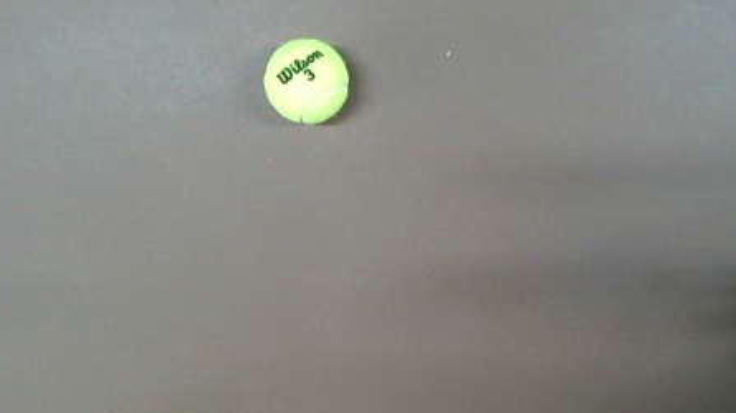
> how wide the ball at (306, 73) is? Reply in plain English.
The estimated width of the ball at (306, 73) is 0.067 metres.
> Could you estimate how far the ball at (306, 73) is from the camera? Reply in plain English.
Seen from the camera, the ball at (306, 73) lies at a depth of 0.499 metres.
